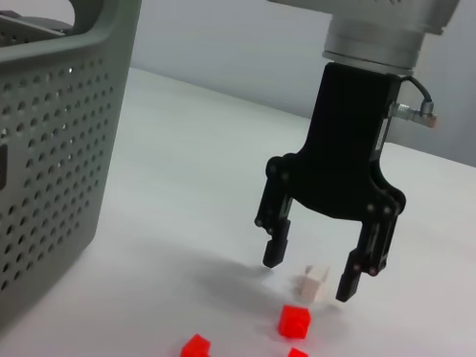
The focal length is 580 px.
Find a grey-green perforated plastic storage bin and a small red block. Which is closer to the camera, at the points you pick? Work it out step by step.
Grey-green perforated plastic storage bin: at (7, 103), depth ≈ 24.0 cm
Small red block: at (294, 323), depth ≈ 35.0 cm
Compare the depths: 24.0 < 35.0
Answer: grey-green perforated plastic storage bin
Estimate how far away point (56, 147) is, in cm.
29.1
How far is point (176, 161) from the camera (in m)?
0.578
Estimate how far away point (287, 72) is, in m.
0.857
